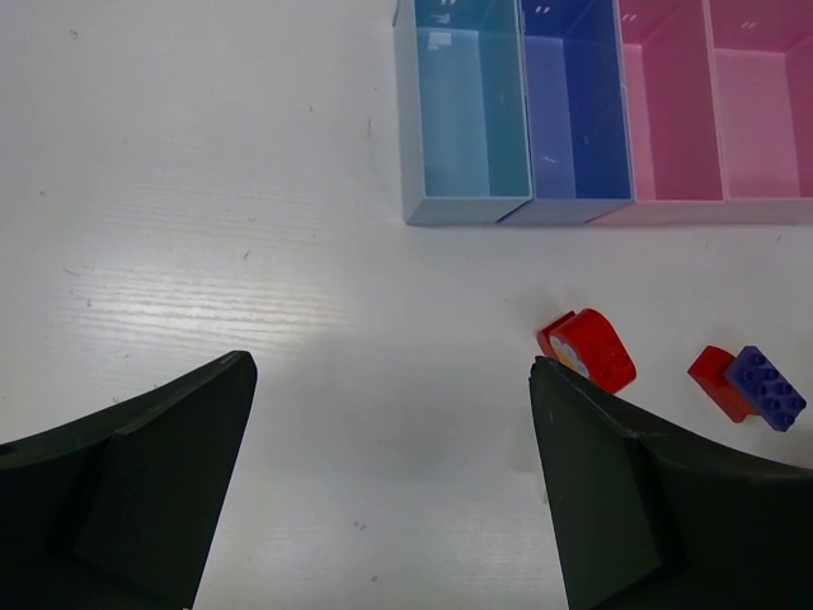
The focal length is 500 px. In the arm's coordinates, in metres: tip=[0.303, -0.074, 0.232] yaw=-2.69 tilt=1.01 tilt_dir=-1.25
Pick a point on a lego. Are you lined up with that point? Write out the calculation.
Lego: at (752, 374)
Going straight down, the gripper lands at: (337, 364)
Error right in the image ≈ 0.308 m
Error up in the image ≈ -0.004 m
Image right, in the arm's axes = (cos(yaw), sin(yaw)) = (cos(-2.69), sin(-2.69)) = (-0.900, -0.436)
Image up, in the arm's axes = (-sin(yaw), cos(yaw)) = (0.436, -0.900)
Move = error right · image right + error up · image up = 0.308 · (-0.900, -0.436) + (-0.004) · (0.436, -0.900) = (-0.279, -0.131) m
Goal = tip + move = (0.303, -0.074) + (-0.279, -0.131) = (0.024, -0.205) m
Length of the move = √((-0.279)² + (-0.131)²) = 0.308 m
Lined up (within 0.02 m)? 0.308 ≥ 0.02, so no
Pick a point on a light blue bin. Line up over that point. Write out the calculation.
Light blue bin: at (459, 57)
Going straight down, the gripper lands at: (337, 364)
Error right in the image ≈ 0.091 m
Error up in the image ≈ 0.246 m
Image right, in the arm's axes = (cos(yaw), sin(yaw)) = (cos(-2.69), sin(-2.69)) = (-0.900, -0.436)
Image up, in the arm's axes = (-sin(yaw), cos(yaw)) = (0.436, -0.900)
Move = error right · image right + error up · image up = 0.091 · (-0.900, -0.436) + 0.246 · (0.436, -0.900) = (0.025, -0.261) m
Goal = tip + move = (0.303, -0.074) + (0.025, -0.261) = (0.328, -0.335) m
Length of the move = √(0.025² + (-0.261)²) = 0.262 m
Already lined up (within 0.02 m)? 0.262 ≥ 0.02, so no
